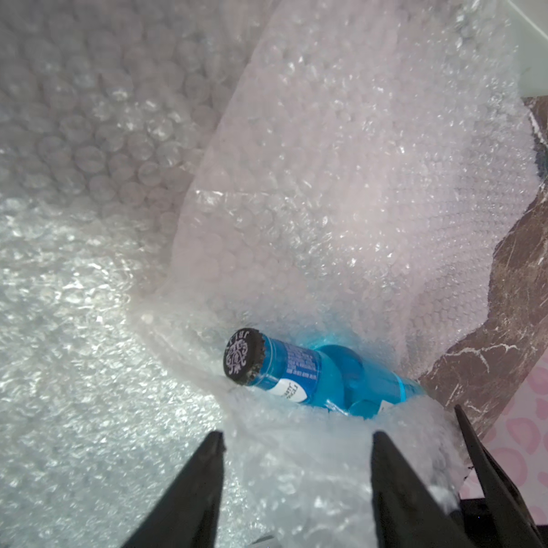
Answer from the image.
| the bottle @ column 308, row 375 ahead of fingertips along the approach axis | 7.4 cm. |
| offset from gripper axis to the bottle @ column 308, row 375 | 0.7 cm right, 4.4 cm down. |
